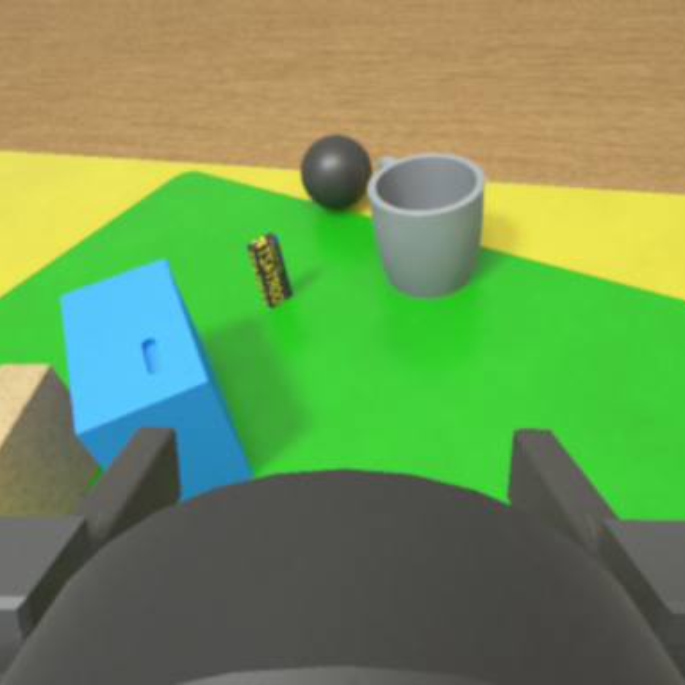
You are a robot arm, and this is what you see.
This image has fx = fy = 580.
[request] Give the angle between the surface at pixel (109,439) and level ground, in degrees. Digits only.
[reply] 90
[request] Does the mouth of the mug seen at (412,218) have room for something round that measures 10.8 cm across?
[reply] no
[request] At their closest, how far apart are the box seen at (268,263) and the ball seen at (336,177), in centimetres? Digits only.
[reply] 8.2
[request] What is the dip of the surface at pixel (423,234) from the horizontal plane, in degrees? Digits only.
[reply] 89
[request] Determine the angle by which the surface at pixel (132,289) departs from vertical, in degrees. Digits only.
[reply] 90
